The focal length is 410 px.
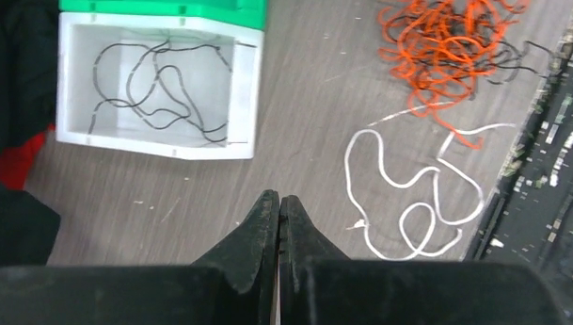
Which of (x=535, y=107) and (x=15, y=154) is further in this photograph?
(x=15, y=154)

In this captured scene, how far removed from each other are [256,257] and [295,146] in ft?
1.069

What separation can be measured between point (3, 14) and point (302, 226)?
1.550 ft

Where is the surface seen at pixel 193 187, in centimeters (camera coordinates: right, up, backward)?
(-10.1, -2.7, -44.1)

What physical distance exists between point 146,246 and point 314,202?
7.97 inches

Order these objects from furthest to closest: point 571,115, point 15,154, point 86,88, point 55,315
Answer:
point 15,154, point 86,88, point 571,115, point 55,315

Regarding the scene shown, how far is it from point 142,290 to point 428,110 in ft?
1.234

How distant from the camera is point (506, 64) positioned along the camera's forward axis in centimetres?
35.5

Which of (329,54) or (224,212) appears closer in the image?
(329,54)

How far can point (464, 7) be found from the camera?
359 mm

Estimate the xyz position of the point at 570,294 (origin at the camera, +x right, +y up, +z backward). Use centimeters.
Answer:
(25.3, -11.7, -36.4)

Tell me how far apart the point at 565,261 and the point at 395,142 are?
0.592 feet

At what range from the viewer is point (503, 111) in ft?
1.188

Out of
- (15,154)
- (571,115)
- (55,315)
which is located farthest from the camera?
(15,154)

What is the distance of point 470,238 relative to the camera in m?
0.382

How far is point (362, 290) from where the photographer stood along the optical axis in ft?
0.111

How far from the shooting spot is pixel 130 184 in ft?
1.504

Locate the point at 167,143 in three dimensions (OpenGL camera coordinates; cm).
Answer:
(-10.7, 1.7, -36.6)

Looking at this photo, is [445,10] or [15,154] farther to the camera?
[15,154]

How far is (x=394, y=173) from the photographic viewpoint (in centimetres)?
39.1

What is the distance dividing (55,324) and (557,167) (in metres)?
0.414

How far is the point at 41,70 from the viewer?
424mm

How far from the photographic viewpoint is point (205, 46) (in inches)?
16.30
